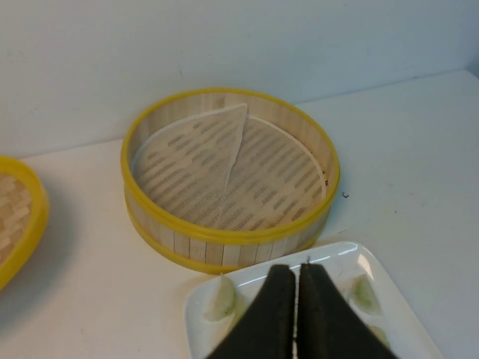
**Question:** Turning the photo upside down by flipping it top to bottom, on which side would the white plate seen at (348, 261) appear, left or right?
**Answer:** Right

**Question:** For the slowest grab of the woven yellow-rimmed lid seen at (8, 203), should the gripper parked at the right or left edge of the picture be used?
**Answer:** Right

